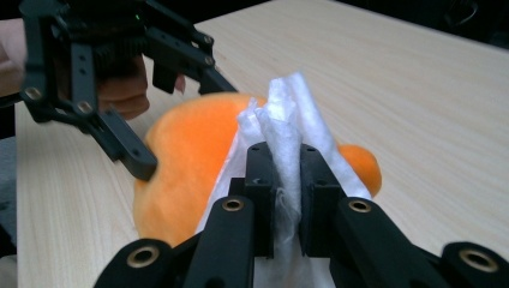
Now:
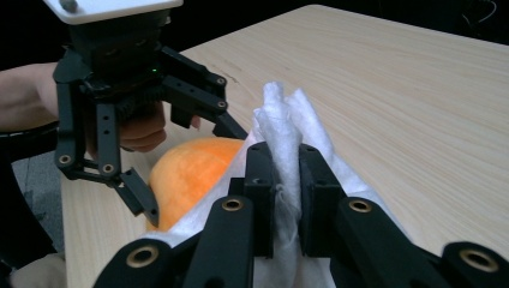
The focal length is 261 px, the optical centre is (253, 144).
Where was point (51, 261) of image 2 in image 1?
[4, 265]
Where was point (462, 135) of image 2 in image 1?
[453, 138]
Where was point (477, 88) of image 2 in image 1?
[466, 90]
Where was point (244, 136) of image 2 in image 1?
moved
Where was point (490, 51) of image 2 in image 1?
[478, 52]
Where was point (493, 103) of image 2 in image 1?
[482, 107]
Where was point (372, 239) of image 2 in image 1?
on the gripper
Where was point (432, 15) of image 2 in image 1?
[417, 13]
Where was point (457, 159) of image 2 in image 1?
[448, 164]
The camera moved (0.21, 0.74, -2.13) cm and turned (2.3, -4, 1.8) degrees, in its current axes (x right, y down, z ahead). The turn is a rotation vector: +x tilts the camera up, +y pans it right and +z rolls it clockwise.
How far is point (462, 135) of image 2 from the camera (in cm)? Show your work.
Same point in image 1: (453, 138)
Lens distortion: small
With the camera's turn undone = (453, 138) rotated by (-2.3, 4, -1.8) degrees = (483, 141)
Disparity in x = 483 - 462 = 21 px
Pixels from centre = 483 - 253 = 230 px
Depth = (focal length * move right - pixels from centre * move ahead) / disparity = (261 * 0.21 - 230 * (-2.13)) / 21 = (54.81 - (-489.9)) / 21 = 544.71 / 21 = 25.9 cm
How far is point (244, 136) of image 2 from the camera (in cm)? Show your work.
Same point in image 1: it moved, so can't triangulate
Depth ≈ 18.5 cm
